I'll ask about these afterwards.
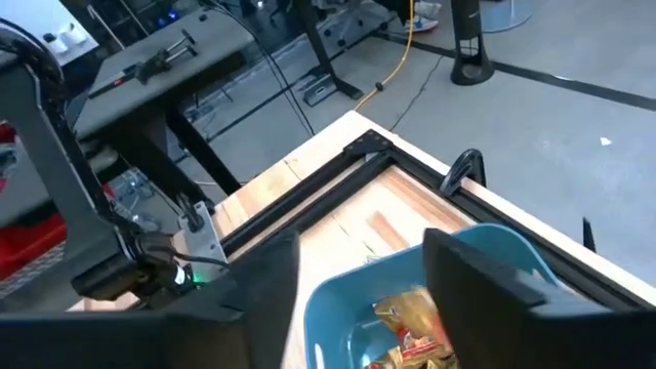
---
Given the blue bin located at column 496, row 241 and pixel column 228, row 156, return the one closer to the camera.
the blue bin located at column 496, row 241
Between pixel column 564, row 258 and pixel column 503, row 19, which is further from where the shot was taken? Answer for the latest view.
pixel column 503, row 19
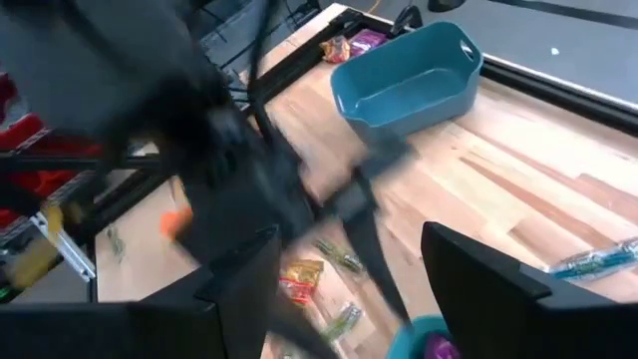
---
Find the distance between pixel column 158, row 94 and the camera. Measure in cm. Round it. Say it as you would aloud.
thirteen centimetres
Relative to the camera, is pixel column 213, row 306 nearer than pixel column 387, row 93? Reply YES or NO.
YES
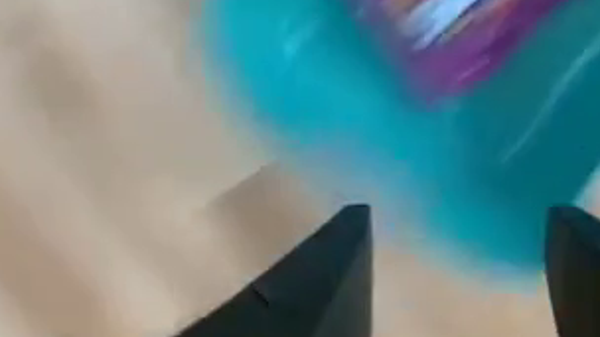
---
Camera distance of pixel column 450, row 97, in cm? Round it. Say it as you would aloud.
twenty-six centimetres
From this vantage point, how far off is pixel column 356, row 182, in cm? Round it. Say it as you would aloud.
twenty-eight centimetres
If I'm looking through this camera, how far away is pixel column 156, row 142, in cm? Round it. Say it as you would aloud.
twenty-eight centimetres
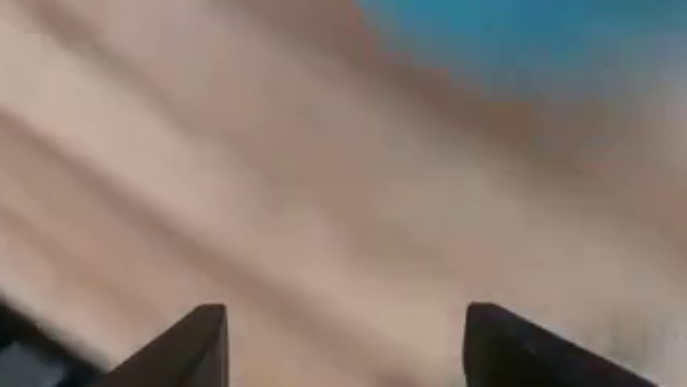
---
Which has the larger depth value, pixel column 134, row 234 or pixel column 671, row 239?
pixel column 134, row 234
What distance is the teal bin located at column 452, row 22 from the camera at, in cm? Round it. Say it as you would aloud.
twenty-three centimetres
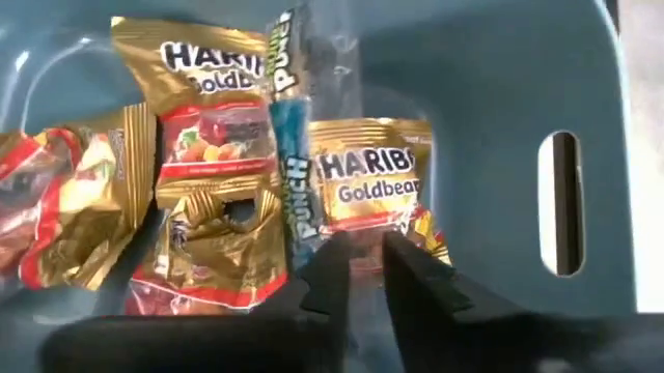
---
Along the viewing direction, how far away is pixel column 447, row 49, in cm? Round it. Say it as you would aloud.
thirteen centimetres
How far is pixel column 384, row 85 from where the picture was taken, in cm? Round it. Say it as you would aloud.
fifteen centimetres
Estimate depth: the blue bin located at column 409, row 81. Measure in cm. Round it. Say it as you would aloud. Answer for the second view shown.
fifty-six centimetres
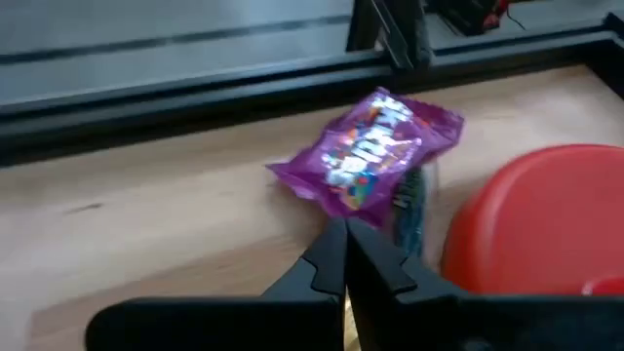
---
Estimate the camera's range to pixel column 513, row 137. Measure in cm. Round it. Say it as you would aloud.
eighteen centimetres
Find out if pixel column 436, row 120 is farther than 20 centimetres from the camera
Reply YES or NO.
NO
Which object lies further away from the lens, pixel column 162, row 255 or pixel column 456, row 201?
pixel column 456, row 201
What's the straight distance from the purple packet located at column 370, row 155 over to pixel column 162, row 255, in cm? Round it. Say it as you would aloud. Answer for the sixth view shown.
ten centimetres
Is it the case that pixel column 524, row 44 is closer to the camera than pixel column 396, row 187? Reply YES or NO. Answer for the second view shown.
NO
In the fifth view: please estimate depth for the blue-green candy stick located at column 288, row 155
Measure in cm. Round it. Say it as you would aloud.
eleven centimetres
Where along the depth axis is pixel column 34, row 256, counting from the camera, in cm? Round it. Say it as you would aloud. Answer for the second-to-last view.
ten centimetres
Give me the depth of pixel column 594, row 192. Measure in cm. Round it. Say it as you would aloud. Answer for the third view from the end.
twenty-four centimetres
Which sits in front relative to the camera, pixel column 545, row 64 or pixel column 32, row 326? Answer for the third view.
pixel column 545, row 64
